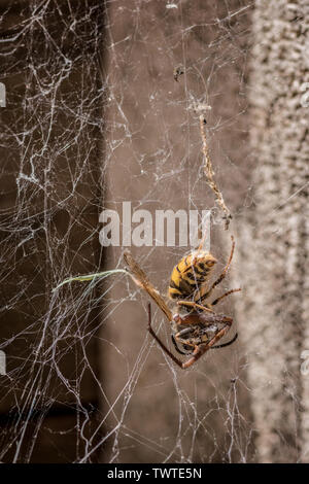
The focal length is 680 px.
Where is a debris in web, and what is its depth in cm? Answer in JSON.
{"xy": [209, 166], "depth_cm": 10.2}
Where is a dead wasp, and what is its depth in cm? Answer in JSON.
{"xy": [190, 304], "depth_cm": 9.3}
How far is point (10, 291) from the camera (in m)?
0.105
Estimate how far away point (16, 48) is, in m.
0.108
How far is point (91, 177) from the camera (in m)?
0.105
